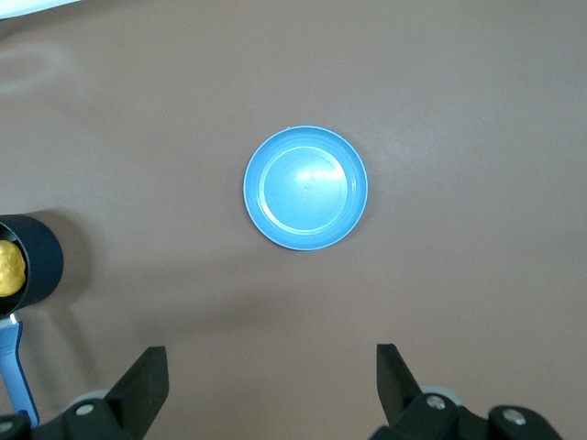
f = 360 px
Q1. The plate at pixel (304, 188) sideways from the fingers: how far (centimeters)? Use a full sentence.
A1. Seen from the wrist camera, the plate at pixel (304, 188) is offset from the fingertips by 3.0 cm right.

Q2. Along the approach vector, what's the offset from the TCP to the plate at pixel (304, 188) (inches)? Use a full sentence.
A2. The approach depth from the fingertips to the plate at pixel (304, 188) is about 16.8 in.

